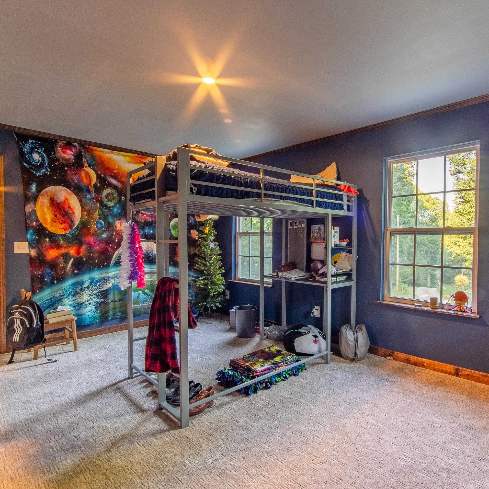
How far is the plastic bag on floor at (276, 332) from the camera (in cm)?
414.8
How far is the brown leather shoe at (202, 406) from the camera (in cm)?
243.0
